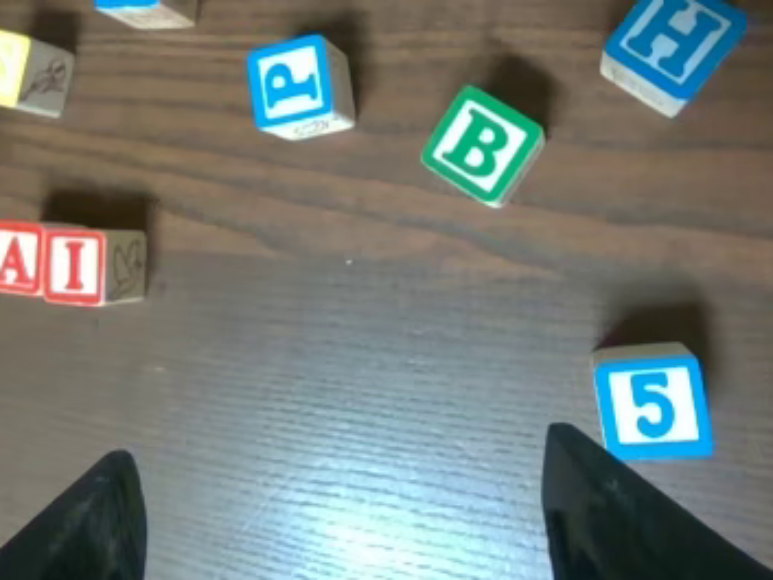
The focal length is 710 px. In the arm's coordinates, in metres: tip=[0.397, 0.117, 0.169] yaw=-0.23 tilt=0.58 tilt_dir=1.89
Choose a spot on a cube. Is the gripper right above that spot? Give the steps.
Cube: at (18, 259)
Going straight down, the gripper lands at: (476, 360)
Gap right in the image ≈ -0.182 m
Gap up in the image ≈ 0.036 m
Image right, in the arm's axes = (cos(yaw), sin(yaw)) = (cos(-0.23), sin(-0.23)) = (0.974, -0.228)
Image up, in the arm's axes = (-sin(yaw), cos(yaw)) = (0.228, 0.974)
Move = gap right × image right + gap up × image up = -0.182 × (0.974, -0.228) + 0.036 × (0.228, 0.974) = (-0.169, 0.077) m
Target = tip + move = (0.397, 0.117) + (-0.169, 0.077) = (0.228, 0.194) m
Distance to move = √((-0.169)² + 0.077²) = 0.186 m
Lined up (within 0.02 m)? 0.186 ≥ 0.02, so no
